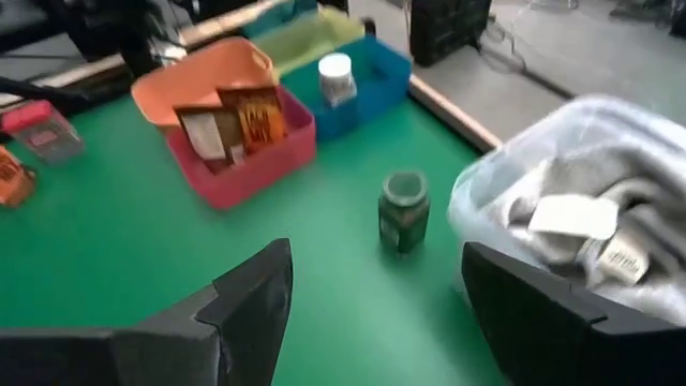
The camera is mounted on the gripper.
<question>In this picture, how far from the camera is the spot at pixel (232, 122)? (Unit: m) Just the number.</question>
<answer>0.442</answer>
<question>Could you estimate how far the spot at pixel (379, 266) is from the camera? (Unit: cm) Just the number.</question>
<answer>40.7</answer>
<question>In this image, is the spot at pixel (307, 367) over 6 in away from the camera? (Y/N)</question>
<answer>Y</answer>
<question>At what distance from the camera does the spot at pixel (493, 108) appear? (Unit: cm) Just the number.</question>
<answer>181.8</answer>
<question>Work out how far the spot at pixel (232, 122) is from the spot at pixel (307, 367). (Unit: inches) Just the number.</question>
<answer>11.9</answer>
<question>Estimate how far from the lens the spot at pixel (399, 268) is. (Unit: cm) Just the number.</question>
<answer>40.4</answer>
